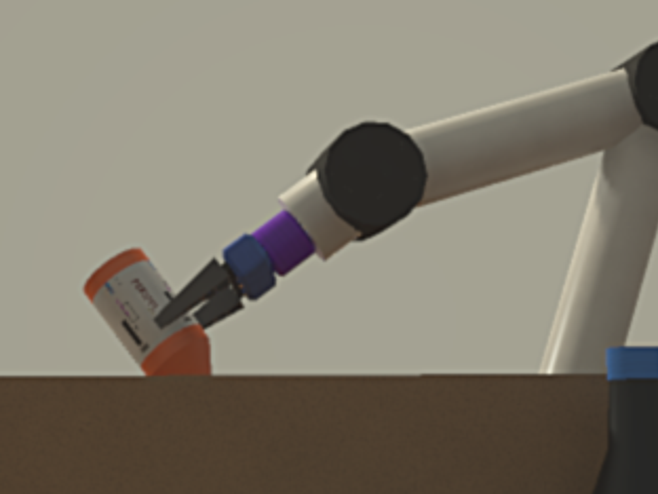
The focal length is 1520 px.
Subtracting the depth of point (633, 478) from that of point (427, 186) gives 23 in.
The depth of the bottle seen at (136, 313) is 52 in.
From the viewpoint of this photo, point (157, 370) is 52 in away.
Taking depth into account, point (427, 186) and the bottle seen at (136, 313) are 11 in apart.
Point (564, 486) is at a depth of 33 in.
